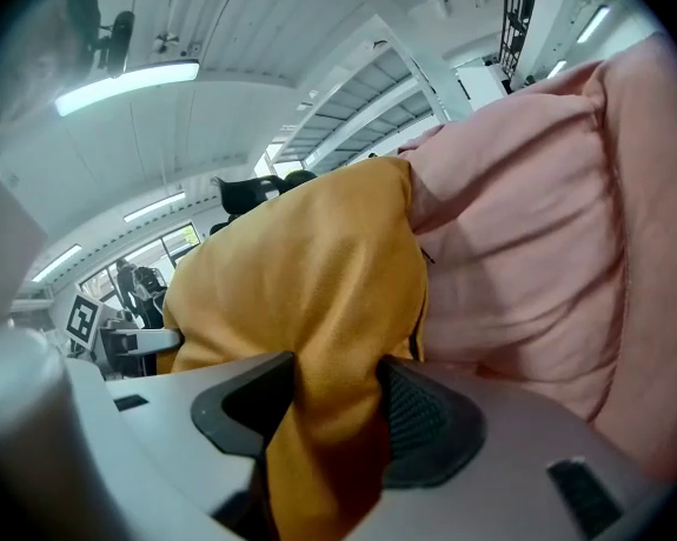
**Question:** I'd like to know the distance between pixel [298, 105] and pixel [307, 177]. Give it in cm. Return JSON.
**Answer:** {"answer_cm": 260}

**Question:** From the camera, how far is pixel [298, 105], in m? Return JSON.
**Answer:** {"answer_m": 2.11}

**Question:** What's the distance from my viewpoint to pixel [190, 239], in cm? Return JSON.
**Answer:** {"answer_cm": 394}

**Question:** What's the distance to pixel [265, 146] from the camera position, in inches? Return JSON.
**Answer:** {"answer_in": 108}

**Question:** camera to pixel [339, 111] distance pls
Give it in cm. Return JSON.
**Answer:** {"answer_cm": 144}

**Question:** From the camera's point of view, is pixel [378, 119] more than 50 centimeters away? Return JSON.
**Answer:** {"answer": true}

